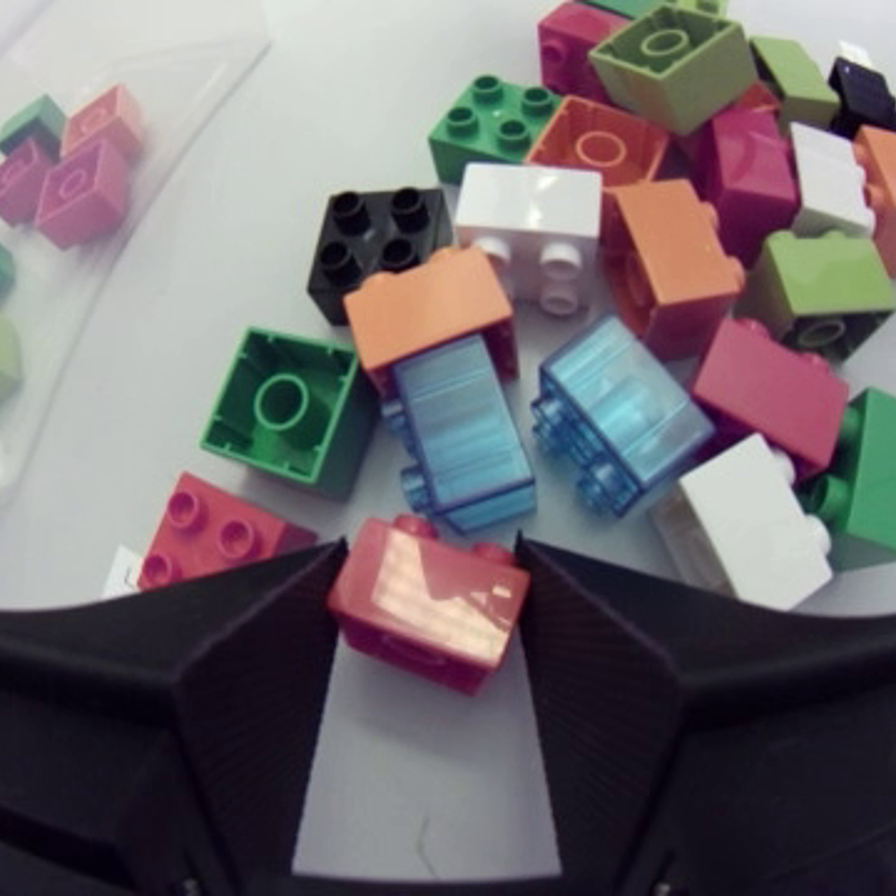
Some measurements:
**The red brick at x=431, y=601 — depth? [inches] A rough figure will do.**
Looks like 4 inches.

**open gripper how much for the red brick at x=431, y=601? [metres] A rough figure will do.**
About 0.03 metres, judging by the image.

